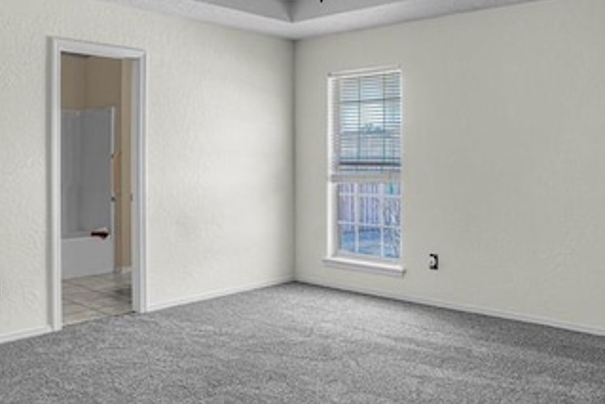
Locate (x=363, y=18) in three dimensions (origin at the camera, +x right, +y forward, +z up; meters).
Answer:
(0.47, 5.04, 1.41)

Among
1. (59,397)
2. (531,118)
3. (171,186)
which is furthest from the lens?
(171,186)

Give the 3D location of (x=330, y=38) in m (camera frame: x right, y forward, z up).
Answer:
(0.26, 5.75, 1.42)

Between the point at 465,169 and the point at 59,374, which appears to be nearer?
the point at 59,374

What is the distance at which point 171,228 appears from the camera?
5369 mm

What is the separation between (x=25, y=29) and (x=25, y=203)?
1122 mm

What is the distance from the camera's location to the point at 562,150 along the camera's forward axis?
4298 mm

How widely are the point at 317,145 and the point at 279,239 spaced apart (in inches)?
36.2

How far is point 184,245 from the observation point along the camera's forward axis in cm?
546

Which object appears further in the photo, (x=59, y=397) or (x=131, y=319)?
(x=131, y=319)

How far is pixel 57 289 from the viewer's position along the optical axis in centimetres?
478

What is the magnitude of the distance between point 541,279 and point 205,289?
2.65m

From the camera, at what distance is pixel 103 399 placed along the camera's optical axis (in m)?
3.44

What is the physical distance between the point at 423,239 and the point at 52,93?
2.84 metres

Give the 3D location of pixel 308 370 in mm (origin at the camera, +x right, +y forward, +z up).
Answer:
(46, 3701, -903)

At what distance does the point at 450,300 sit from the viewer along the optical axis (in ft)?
16.5

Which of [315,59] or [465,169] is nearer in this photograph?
[465,169]

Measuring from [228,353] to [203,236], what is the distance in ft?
5.40

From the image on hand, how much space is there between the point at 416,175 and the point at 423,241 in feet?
1.72

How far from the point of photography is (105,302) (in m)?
5.72

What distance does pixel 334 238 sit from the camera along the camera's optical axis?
5.98 m

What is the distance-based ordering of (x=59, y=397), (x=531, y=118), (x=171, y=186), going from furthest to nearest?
(x=171, y=186), (x=531, y=118), (x=59, y=397)

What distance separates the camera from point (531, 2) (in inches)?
172
